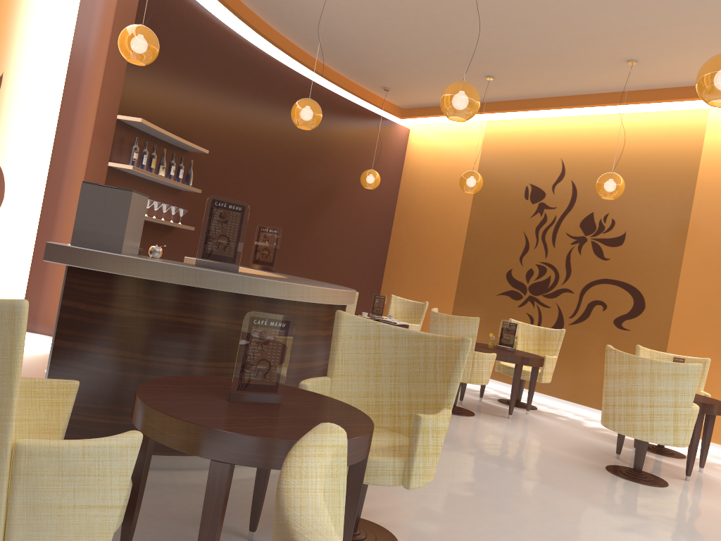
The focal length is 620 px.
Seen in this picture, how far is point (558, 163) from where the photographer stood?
8584mm

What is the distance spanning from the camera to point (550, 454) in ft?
17.6

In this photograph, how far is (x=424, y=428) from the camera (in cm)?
265

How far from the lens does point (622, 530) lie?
3726mm

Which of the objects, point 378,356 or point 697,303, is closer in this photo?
point 378,356

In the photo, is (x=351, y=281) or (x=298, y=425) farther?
(x=351, y=281)

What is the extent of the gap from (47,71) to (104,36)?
975mm

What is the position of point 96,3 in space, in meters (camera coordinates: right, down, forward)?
(-2.80, -2.82, 6.61)

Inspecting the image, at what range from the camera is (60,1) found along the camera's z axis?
5.87 metres

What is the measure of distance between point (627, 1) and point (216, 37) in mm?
4328

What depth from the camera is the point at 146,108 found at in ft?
20.4

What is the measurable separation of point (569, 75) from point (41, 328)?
659 cm

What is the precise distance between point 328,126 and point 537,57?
328 cm

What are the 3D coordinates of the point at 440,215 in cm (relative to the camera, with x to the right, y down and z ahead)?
(126, -87, 988)

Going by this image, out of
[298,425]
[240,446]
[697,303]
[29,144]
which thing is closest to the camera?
[240,446]

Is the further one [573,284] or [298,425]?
[573,284]

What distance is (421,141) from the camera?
34.0ft

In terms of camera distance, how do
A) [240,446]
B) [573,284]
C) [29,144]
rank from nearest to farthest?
[240,446]
[29,144]
[573,284]

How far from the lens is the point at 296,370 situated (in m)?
3.83

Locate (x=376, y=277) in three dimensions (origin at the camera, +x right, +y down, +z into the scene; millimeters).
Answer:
(264, 112, 10418)

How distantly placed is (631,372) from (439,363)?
8.26 feet

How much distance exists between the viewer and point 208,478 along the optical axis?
1.88 metres

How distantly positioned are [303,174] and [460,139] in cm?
263
